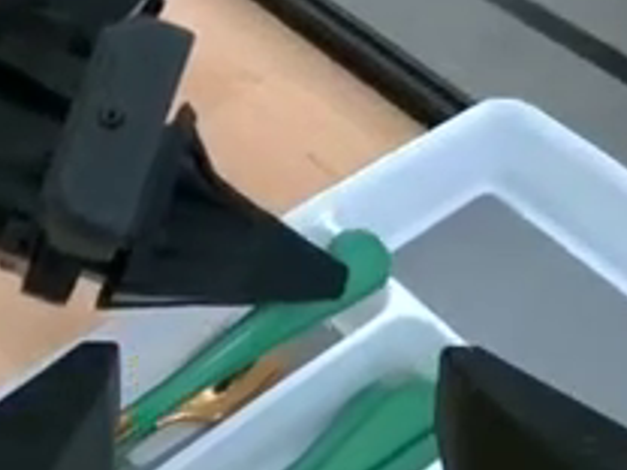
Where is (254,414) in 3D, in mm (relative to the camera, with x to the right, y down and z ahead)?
(-24, 68, 374)

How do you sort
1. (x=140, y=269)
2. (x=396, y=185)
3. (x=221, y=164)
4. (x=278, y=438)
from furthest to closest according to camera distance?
(x=221, y=164)
(x=396, y=185)
(x=278, y=438)
(x=140, y=269)

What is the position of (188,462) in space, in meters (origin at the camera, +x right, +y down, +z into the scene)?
(-0.047, 0.084, 0.359)

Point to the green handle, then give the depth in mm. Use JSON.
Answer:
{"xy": [345, 269], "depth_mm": 320}

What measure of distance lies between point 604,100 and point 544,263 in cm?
148.7

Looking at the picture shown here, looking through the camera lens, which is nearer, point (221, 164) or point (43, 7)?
point (43, 7)

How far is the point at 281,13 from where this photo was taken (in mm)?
589

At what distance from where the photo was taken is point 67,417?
8.2cm

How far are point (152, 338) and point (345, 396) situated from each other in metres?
0.082

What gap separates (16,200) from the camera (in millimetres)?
276

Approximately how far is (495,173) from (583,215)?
47mm

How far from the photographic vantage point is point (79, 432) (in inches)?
3.12

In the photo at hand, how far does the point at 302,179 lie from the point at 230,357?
132mm

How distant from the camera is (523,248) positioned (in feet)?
1.578

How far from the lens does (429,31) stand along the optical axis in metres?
1.993

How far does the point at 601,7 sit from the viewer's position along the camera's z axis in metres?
2.071

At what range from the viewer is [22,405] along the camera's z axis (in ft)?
0.274

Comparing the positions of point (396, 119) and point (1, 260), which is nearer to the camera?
point (1, 260)
